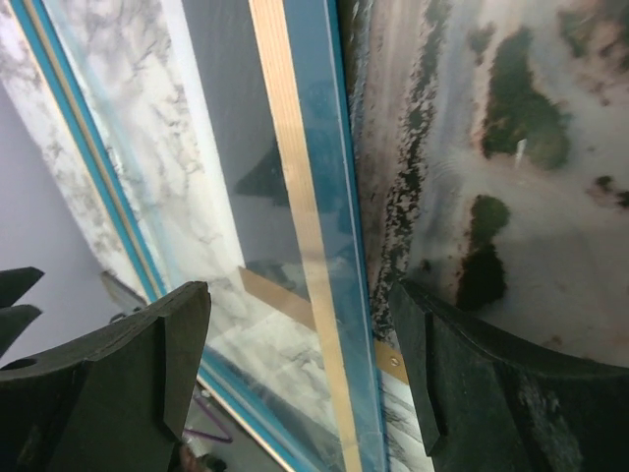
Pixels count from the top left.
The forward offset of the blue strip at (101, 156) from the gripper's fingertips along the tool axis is 0.215 metres.
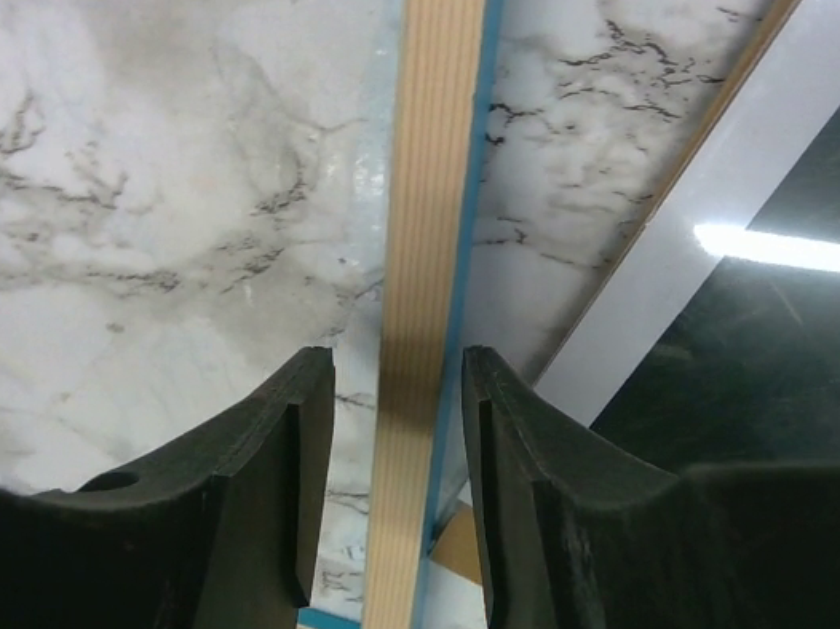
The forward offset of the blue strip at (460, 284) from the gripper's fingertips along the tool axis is 0.011 metres.
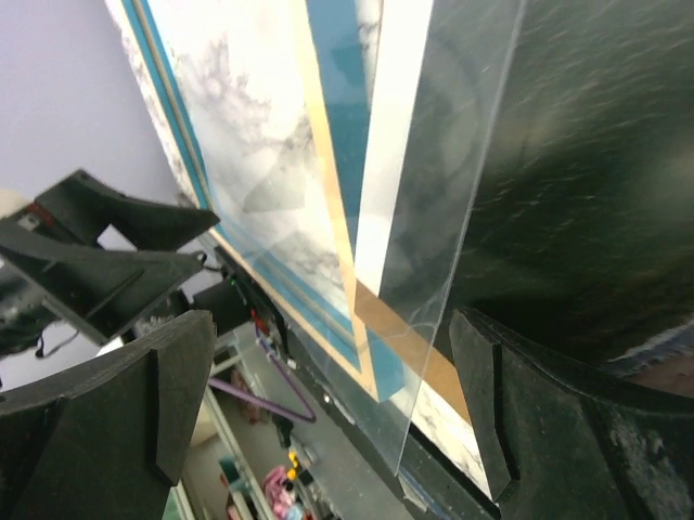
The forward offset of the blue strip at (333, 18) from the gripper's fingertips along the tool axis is 0.082 metres.
